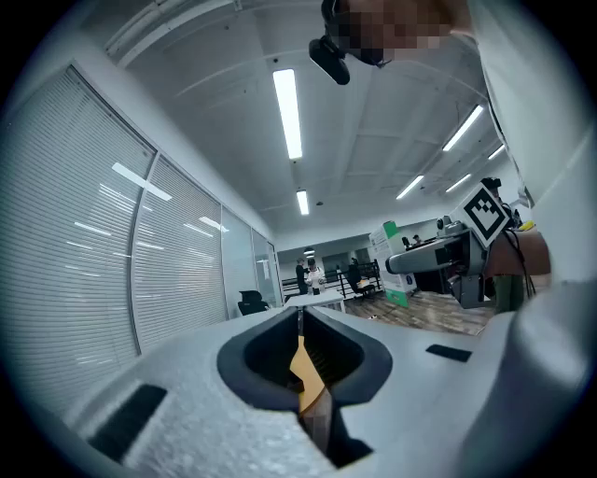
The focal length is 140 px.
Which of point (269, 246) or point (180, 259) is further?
point (269, 246)

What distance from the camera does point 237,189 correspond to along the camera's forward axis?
2.506 metres

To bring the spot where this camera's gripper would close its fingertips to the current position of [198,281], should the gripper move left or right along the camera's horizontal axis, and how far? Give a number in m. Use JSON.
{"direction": "left", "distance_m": 0.996}

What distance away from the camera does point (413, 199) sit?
15.391 ft

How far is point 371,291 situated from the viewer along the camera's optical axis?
4.145 metres

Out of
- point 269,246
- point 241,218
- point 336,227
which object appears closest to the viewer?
point 241,218

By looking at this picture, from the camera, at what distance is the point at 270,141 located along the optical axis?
2.320 meters

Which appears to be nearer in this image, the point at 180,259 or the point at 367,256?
the point at 180,259

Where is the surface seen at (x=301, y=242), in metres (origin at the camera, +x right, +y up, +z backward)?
(0.123, -0.120, -4.928)

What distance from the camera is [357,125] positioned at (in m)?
2.273

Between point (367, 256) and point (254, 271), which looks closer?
point (254, 271)

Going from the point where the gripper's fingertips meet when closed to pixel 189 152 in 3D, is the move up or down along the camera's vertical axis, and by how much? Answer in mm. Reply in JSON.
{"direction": "up", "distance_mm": 1056}

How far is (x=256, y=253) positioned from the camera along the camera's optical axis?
2.942 metres

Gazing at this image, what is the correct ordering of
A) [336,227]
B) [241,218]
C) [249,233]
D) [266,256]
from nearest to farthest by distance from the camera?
1. [241,218]
2. [249,233]
3. [266,256]
4. [336,227]

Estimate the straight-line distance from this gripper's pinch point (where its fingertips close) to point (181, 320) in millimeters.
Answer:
1367

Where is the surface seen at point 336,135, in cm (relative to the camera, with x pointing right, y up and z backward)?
(79.1, 214.8, -250.0)

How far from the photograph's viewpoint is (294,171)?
3286 mm

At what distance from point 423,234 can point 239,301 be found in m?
6.962

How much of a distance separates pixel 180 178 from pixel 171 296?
111.5 centimetres

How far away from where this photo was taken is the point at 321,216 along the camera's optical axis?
4.939 m

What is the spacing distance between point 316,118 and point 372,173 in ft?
8.402

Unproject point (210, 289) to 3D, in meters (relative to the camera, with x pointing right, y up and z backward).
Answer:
(-0.954, -0.555, -1.339)

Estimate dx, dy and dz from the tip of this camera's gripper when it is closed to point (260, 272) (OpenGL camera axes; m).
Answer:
(-0.835, -0.682, -2.896)

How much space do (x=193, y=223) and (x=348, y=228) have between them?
4.597 metres

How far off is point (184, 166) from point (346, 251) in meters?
5.369

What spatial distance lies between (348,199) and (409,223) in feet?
8.713

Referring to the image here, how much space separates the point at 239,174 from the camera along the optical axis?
2.650 meters
